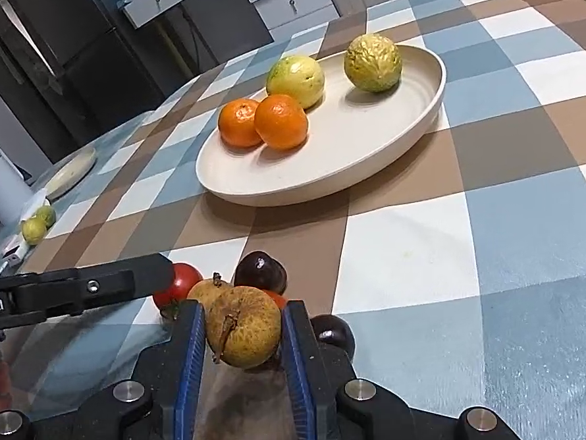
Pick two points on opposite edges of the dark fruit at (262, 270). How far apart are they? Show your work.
Actual size ≈ 2.6 cm
Endpoints: (237, 266), (286, 275)
Apparent size = sqrt((286 - 237)^2 + (275 - 266)^2) = 50 px
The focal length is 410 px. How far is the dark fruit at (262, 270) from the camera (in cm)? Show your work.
Distance = focal length * actual size / apparent size = 410 * 2.6 / 50 = 21.3 cm
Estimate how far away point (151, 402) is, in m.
0.076
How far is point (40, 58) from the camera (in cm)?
260.6
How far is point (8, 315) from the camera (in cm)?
13.7
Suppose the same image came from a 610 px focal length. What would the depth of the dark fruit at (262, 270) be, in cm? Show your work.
Distance = focal length * actual size / apparent size = 610 * 2.6 / 50 = 31.7 cm
